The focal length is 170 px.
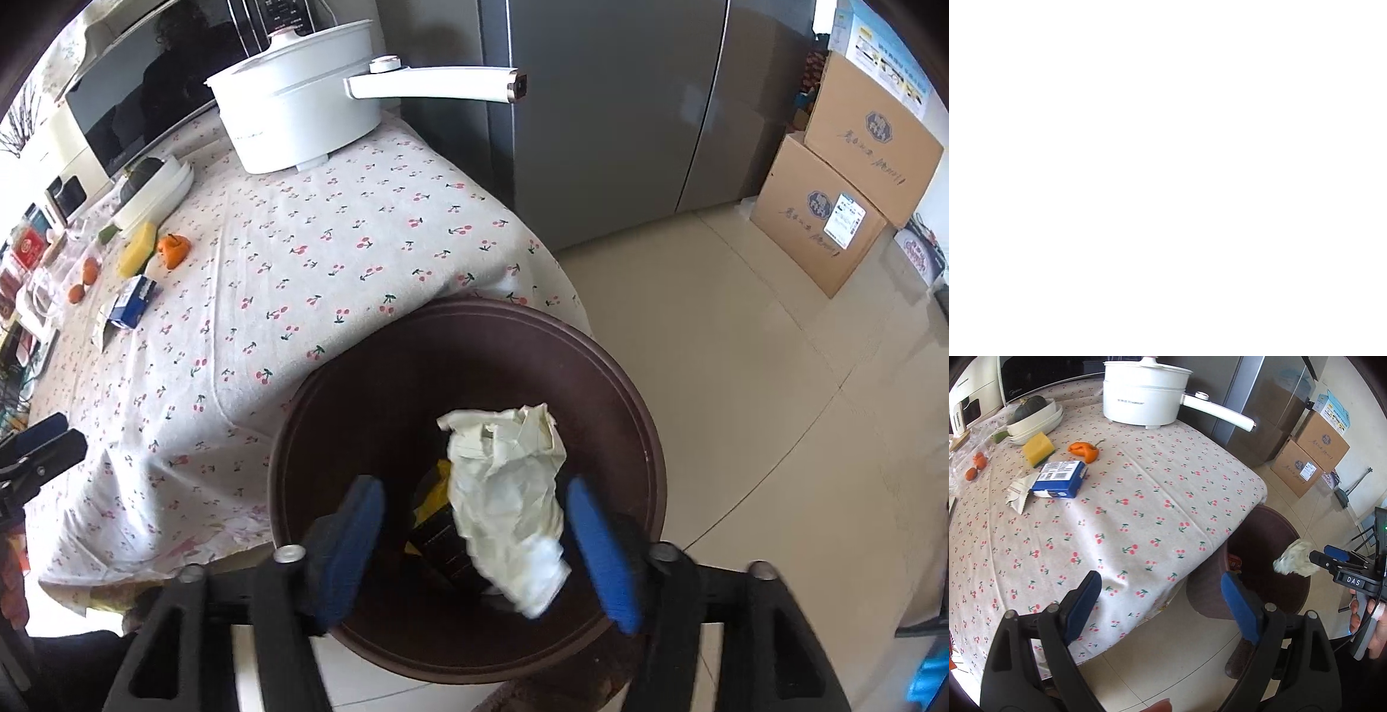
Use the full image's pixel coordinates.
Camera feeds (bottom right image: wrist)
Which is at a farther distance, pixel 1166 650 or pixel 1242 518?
pixel 1166 650

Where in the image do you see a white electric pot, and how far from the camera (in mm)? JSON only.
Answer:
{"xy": [1143, 392], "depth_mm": 281}

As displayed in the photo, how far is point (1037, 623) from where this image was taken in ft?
0.174

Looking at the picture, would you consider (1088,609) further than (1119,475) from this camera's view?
No

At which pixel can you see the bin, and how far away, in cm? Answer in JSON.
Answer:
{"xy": [1272, 531], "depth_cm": 36.3}

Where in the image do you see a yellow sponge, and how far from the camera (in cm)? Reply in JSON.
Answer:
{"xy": [1038, 449], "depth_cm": 24.3}

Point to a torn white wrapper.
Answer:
(1017, 492)

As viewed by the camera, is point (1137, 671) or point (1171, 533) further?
point (1137, 671)

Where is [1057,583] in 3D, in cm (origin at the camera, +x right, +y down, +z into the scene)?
(-12.7, 6.7, 17.2)

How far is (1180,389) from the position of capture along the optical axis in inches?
12.33

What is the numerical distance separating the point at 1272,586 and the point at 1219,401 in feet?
1.941

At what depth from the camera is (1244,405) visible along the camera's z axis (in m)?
0.356

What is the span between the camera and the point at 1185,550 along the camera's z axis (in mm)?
206

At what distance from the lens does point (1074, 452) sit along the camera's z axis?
0.268 meters

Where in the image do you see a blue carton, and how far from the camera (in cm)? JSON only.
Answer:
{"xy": [1059, 479], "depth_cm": 21.0}

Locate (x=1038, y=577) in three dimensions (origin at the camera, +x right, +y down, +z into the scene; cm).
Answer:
(-15.8, 6.2, 16.9)

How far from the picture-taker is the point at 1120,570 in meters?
0.178

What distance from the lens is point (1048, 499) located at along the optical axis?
0.229m

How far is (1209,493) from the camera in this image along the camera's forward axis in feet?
0.905

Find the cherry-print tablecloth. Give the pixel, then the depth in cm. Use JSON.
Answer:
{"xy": [1140, 509], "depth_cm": 23.2}

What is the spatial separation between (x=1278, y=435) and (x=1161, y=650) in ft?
3.803

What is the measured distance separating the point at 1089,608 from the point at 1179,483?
0.789 feet

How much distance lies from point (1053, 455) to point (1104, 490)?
0.166 meters
